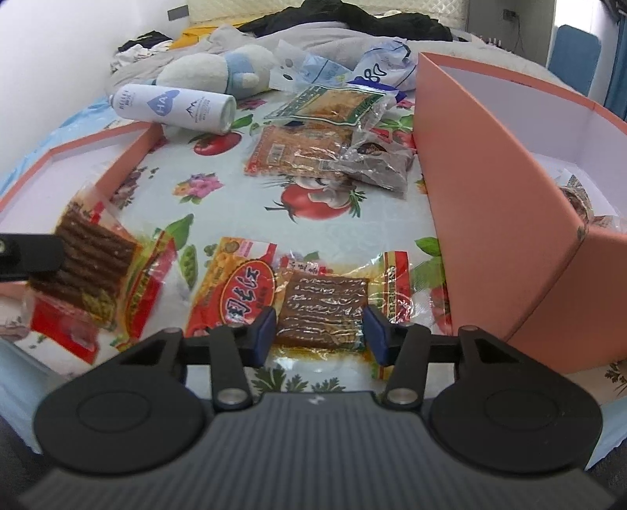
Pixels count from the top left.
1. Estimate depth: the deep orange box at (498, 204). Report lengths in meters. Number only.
0.112
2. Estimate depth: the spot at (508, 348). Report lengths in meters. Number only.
0.069
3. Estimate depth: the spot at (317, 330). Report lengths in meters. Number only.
0.167
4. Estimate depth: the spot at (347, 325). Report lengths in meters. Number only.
0.170
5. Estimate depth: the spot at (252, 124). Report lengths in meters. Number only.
0.398
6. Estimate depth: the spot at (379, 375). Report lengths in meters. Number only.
0.148
